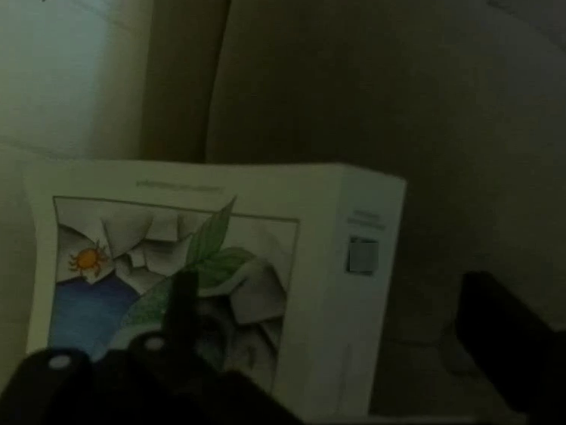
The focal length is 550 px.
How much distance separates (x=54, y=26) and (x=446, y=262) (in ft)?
0.67

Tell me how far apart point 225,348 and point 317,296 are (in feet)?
0.10

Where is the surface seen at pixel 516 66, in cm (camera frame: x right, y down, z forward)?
(9.1, -5.8, 23.0)

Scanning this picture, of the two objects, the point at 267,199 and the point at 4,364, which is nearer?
the point at 267,199

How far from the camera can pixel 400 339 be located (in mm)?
200

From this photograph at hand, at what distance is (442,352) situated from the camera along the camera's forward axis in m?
0.21

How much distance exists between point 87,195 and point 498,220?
0.498 ft

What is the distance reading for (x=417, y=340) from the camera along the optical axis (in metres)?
0.20

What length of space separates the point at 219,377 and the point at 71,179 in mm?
111

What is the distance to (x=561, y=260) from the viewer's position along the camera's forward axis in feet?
0.79

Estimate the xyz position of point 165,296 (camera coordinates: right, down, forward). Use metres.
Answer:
(-0.035, 0.025, 0.163)

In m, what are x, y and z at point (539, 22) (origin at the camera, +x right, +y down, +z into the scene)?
(0.107, -0.080, 0.248)

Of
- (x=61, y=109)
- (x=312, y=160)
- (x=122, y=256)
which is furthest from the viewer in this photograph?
(x=61, y=109)

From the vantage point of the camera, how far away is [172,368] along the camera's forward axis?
10.7 centimetres

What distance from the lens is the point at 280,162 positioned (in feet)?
0.64

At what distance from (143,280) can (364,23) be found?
0.367ft

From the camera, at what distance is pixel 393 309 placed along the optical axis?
19.7 cm

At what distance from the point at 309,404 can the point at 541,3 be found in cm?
20.6

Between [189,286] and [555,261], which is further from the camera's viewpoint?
[555,261]

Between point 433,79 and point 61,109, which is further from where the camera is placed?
point 61,109

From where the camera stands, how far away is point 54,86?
0.832ft

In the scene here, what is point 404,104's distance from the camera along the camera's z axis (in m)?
0.20

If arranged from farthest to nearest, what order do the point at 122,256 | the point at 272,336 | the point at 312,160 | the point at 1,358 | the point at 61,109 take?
1. the point at 61,109
2. the point at 1,358
3. the point at 312,160
4. the point at 122,256
5. the point at 272,336
